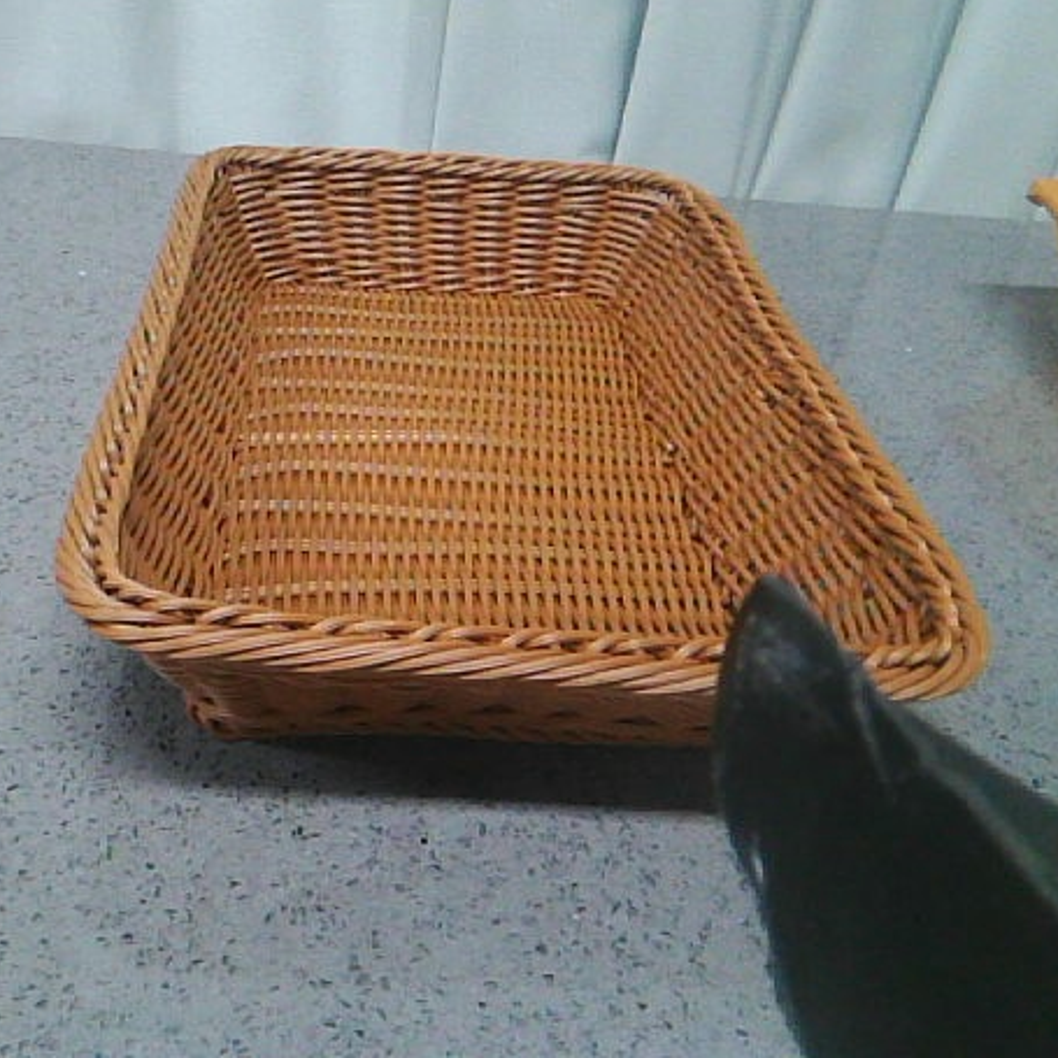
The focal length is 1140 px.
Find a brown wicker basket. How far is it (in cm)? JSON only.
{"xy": [461, 435], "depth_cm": 44.9}
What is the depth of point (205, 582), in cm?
35.9
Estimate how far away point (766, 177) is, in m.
0.732
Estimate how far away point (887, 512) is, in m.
0.335
